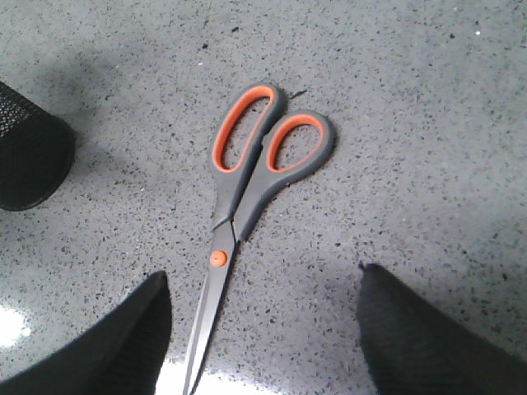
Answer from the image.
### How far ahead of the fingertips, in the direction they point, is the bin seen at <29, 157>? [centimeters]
roughly 18.6 centimeters

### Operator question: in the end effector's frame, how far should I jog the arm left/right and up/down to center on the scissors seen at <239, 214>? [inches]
0.6 inches to the left; 1.2 inches down

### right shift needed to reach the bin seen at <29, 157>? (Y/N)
N

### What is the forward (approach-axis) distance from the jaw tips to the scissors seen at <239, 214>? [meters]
roughly 0.129 meters

